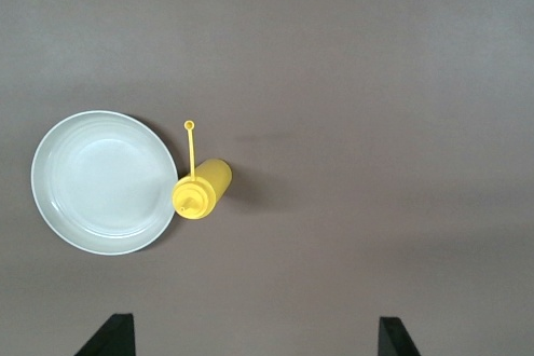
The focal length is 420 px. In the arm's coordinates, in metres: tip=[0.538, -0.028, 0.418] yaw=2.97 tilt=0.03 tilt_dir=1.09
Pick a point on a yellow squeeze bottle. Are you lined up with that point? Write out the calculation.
Yellow squeeze bottle: pixel (196, 193)
Where the gripper would land: (279, 174)
Offset right in the image ≈ -0.082 m
Offset up in the image ≈ 0.002 m
Image right, in the arm's axes = (cos(yaw), sin(yaw)) = (cos(2.97), sin(2.97)) = (-0.985, 0.171)
Image up, in the arm's axes = (-sin(yaw), cos(yaw)) = (-0.171, -0.985)
Move = offset right · image right + offset up · image up = -0.082 · (-0.985, 0.171) + 0.002 · (-0.171, -0.985) = (0.080, -0.016) m
New position = tip + move = (0.538, -0.028) + (0.080, -0.016) = (0.618, -0.044) m
Length of the move = √(0.080² + (-0.016)²) = 0.082 m
Lined up (within 0.02 m)? 0.082 ≥ 0.02, so no
